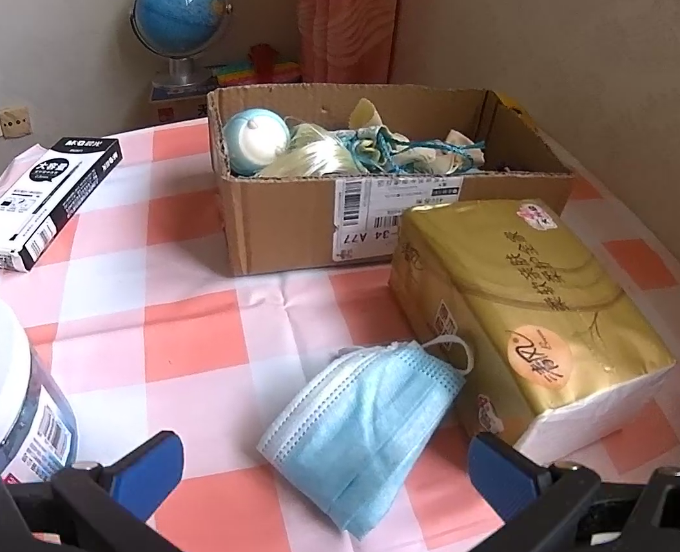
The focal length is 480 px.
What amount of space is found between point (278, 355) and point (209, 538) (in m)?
0.10

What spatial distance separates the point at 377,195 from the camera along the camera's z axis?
260 mm

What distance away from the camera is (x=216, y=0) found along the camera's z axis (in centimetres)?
87.7

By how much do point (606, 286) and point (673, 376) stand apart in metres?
0.10

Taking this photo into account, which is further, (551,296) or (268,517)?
(551,296)

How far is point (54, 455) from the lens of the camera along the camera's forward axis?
0.557 feet

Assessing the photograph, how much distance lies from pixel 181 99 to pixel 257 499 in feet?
3.09

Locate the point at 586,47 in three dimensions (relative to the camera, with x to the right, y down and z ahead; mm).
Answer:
(252, -241, 408)

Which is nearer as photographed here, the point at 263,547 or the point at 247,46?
the point at 263,547

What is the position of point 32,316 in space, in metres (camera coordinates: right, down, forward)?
(-0.189, 0.021, 0.252)

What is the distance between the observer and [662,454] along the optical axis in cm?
20.8

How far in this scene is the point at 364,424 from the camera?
0.18m

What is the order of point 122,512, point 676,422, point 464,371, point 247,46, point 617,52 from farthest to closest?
point 247,46, point 617,52, point 676,422, point 464,371, point 122,512

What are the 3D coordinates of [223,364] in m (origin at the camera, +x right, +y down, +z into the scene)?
(-0.059, 0.045, 0.238)

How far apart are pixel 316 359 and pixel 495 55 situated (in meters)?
0.51

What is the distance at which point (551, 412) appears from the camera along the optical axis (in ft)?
0.53

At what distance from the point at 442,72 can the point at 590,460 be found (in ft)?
2.11

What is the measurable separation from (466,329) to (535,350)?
3.4 centimetres

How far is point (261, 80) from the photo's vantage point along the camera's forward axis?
98.2cm

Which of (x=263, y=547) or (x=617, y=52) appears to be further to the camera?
(x=617, y=52)

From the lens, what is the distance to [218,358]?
0.24 meters

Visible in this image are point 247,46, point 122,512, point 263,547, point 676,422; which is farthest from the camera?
point 247,46

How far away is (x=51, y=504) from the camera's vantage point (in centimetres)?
7.6
